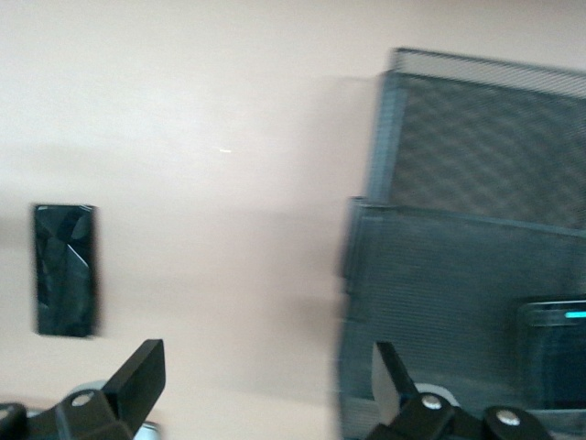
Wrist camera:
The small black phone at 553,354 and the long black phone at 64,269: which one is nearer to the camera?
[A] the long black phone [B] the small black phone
B
